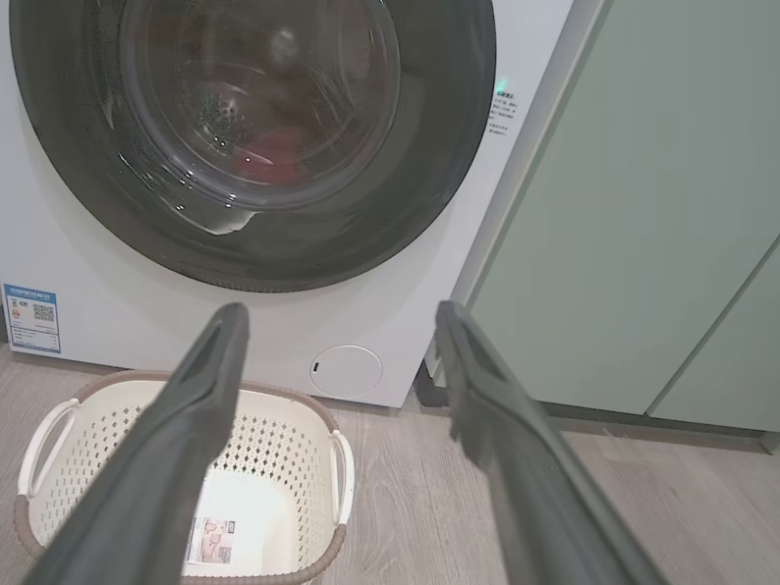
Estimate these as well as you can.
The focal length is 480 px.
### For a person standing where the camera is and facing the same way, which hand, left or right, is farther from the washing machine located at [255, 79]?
right

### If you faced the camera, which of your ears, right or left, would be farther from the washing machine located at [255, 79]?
left

